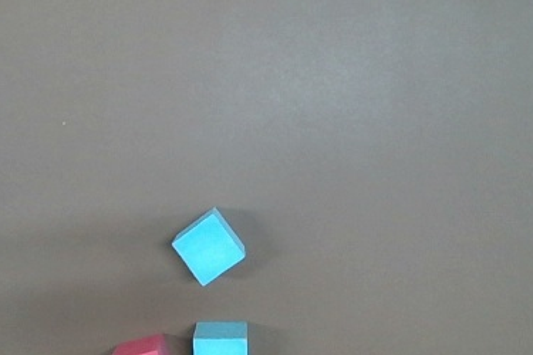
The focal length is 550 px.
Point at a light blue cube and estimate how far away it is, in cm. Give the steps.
Pixel: (211, 249)
Edge pixels: (192, 223), (226, 270)
Size in pixels = √((226 − 192)² + (270 − 223)²) = 58 px
Real size ≈ 6.5 cm
Depth = focal length × real size / size in pixels = 550 × 6.5 / 58 = 61.6 cm
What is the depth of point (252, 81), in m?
0.651
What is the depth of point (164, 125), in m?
0.663
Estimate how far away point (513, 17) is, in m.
0.620
